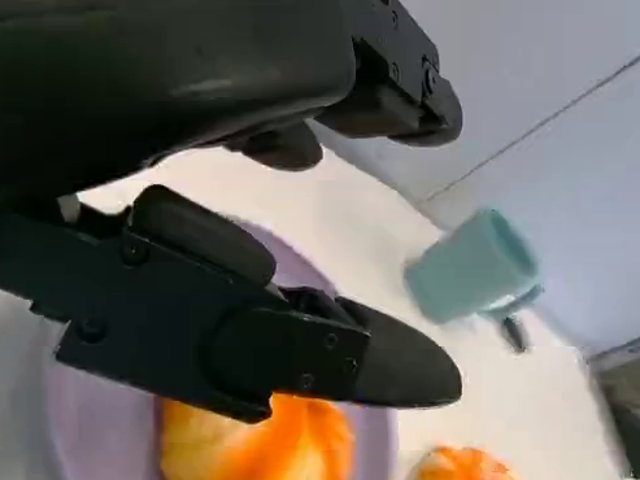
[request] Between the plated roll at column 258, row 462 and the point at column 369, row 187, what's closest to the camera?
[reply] The plated roll at column 258, row 462.
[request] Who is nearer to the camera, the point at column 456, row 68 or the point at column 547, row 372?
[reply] The point at column 456, row 68.
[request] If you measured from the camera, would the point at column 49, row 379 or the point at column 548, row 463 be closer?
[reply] The point at column 49, row 379.
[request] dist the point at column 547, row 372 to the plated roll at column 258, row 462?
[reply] Approximately 16.3in.
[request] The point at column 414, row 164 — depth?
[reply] Approximately 20.1in.
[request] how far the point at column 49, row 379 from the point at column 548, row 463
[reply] Approximately 15.9in.
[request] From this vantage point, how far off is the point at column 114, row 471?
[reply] Approximately 8.0in.
